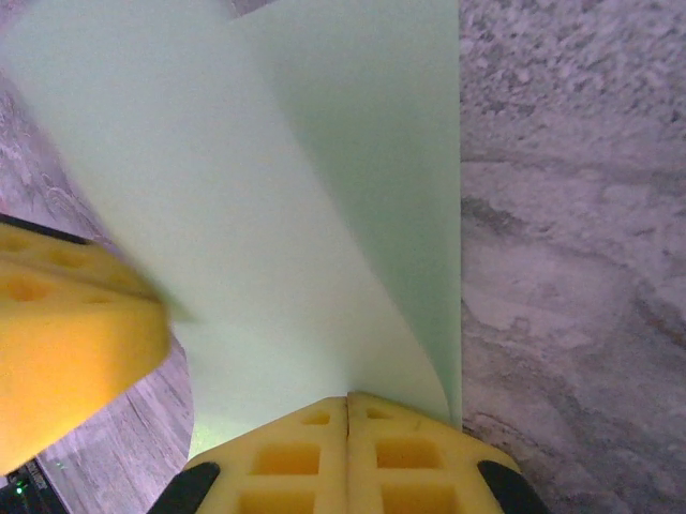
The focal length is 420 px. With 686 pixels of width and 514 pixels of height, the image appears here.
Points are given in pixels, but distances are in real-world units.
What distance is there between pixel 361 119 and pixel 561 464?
0.067 metres

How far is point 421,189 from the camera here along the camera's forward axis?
7.2cm

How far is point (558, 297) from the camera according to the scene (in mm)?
62

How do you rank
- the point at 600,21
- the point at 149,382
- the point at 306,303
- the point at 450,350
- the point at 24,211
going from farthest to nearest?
the point at 24,211 → the point at 149,382 → the point at 306,303 → the point at 450,350 → the point at 600,21

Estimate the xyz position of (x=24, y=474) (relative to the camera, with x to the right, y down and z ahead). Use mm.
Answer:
(-300, 204, 389)

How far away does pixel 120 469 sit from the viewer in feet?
0.735

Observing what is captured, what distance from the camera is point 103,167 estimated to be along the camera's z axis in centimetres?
15.7

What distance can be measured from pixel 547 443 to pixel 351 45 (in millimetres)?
76

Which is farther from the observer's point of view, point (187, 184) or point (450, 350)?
point (187, 184)

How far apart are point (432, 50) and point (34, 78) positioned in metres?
0.200

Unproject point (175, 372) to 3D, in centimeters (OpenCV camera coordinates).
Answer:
(-6.2, 4.2, 15.3)

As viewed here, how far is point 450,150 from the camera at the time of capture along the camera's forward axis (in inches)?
2.66

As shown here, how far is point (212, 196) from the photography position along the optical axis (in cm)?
11.3

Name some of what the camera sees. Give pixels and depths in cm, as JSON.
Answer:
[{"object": "sheet", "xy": [280, 214], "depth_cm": 9.6}]

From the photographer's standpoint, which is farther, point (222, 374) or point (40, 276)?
point (222, 374)

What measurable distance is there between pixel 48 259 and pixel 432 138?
0.097m

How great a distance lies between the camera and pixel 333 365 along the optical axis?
0.095 metres

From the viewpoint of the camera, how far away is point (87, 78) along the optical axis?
152 mm
